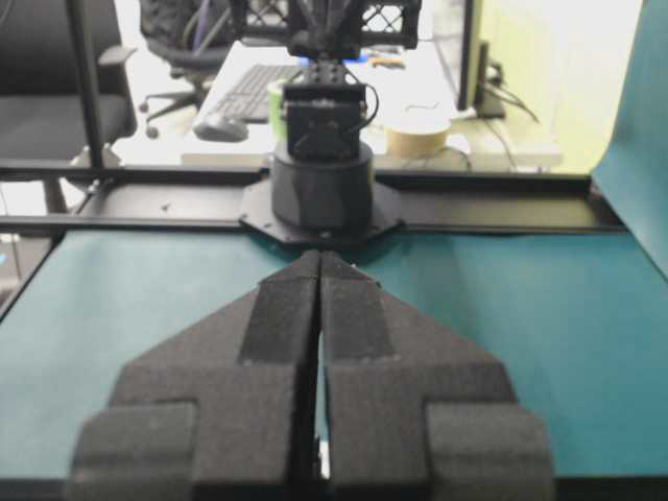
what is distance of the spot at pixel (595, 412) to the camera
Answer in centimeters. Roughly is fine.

About 44 centimeters.

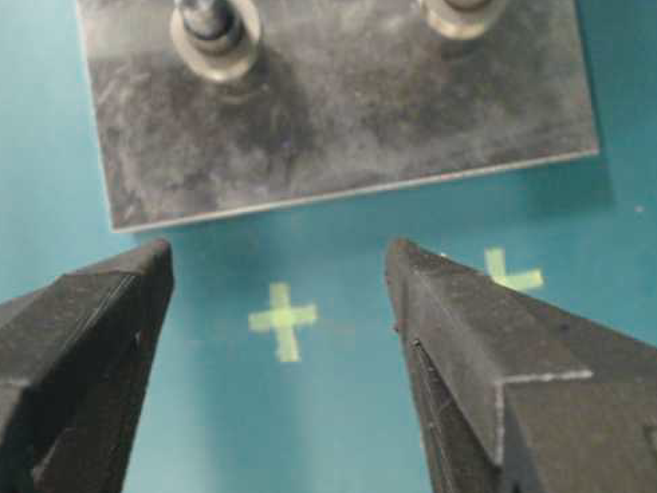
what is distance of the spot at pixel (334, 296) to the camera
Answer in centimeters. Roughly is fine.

About 29 centimeters.

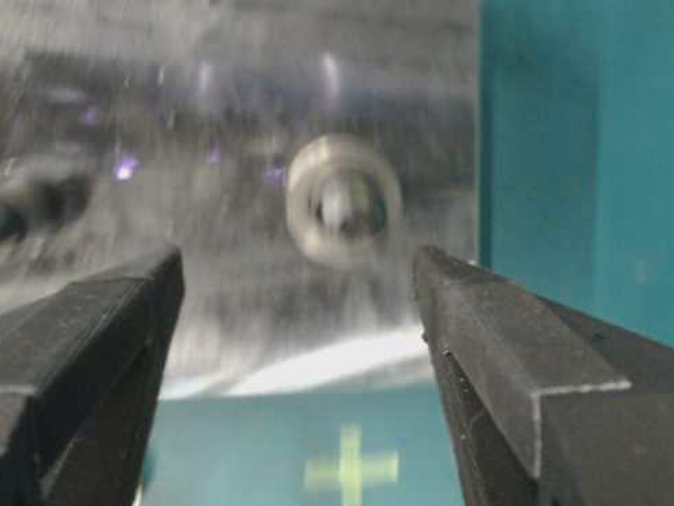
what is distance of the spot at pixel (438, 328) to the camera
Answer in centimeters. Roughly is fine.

About 15 centimeters.

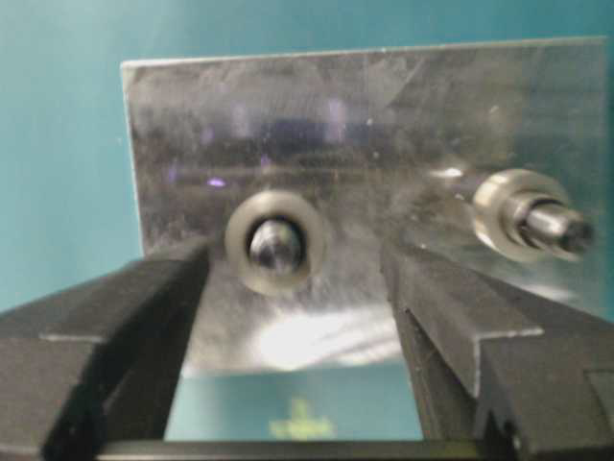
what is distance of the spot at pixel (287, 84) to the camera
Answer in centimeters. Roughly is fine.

About 19 centimeters.

